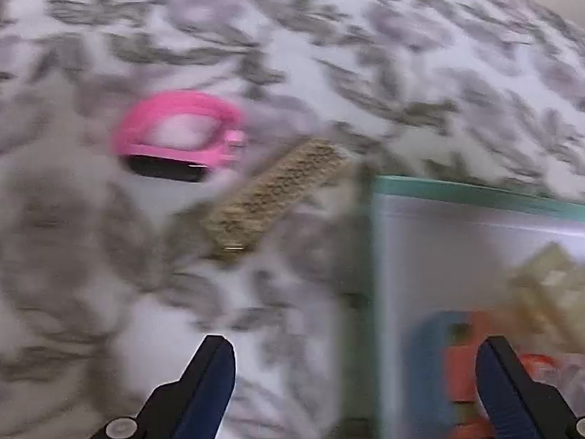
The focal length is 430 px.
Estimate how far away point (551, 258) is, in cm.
19.3
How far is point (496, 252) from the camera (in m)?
0.240
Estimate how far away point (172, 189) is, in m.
0.201
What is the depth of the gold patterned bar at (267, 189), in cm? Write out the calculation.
Physical size ≈ 2.4 cm
Endpoints: (255, 174), (286, 213)
Size in the image = √((286 − 255)² + (213 − 174)²) = 50 px
Distance = focal length × physical size / size in the image = 430 × 2.4 / 50 = 20.6 cm
